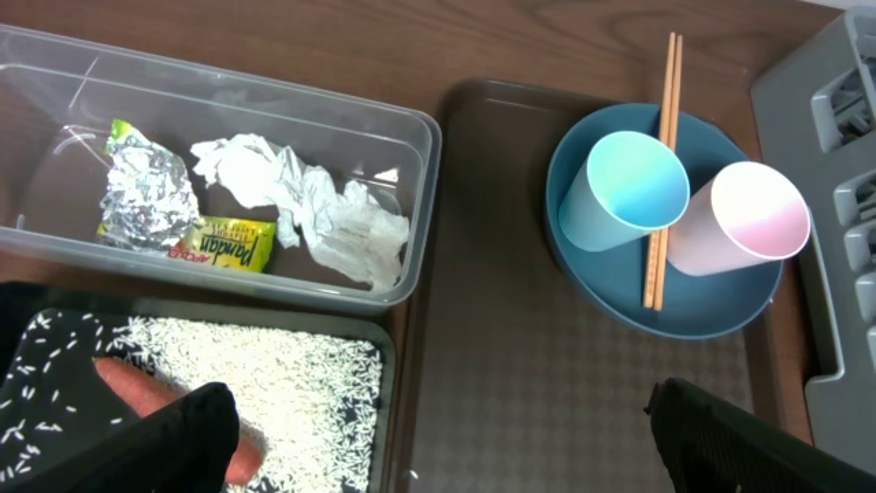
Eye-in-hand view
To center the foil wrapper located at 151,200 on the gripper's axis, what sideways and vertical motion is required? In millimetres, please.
215 millimetres left, 41 millimetres down
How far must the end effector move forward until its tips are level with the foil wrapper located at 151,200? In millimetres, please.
237 millimetres
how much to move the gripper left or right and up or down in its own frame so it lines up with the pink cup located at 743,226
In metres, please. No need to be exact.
0.25 metres right, 0.07 metres down
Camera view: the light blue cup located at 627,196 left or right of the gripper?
right
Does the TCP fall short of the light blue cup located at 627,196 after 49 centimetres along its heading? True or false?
false
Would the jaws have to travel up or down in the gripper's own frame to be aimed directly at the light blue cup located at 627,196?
down
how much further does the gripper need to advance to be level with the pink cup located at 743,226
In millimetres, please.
259 millimetres
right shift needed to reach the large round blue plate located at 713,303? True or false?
true
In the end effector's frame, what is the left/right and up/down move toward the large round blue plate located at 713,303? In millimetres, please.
222 millimetres right, 128 millimetres down
